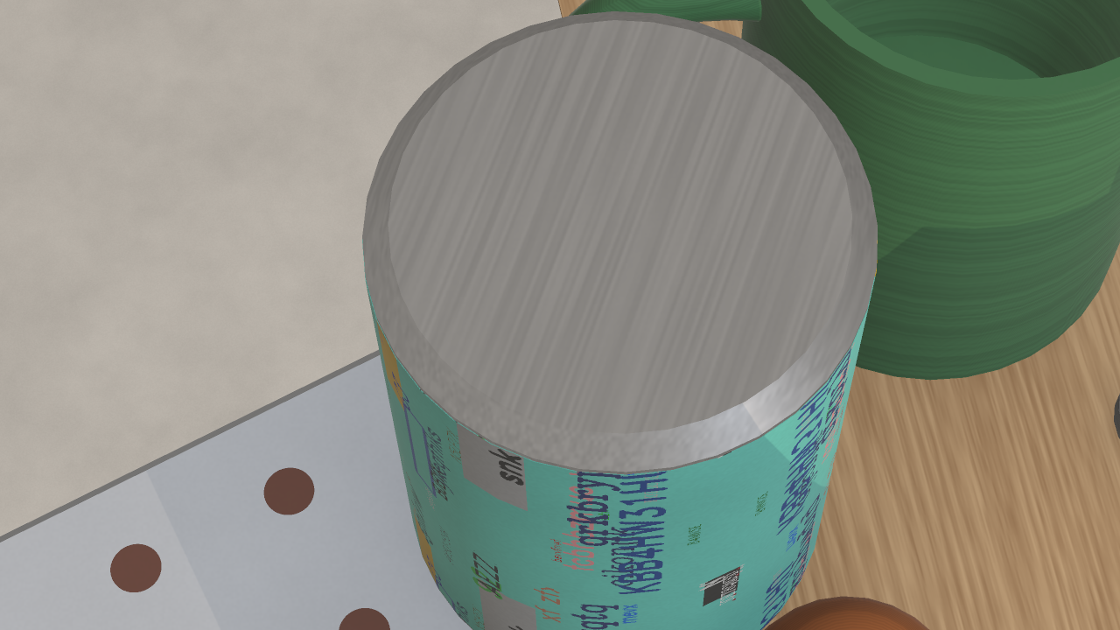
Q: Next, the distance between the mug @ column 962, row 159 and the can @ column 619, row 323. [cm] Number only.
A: 7.1
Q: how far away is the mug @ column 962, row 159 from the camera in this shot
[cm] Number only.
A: 39.0
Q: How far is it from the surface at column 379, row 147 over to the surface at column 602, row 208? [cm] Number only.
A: 100.4
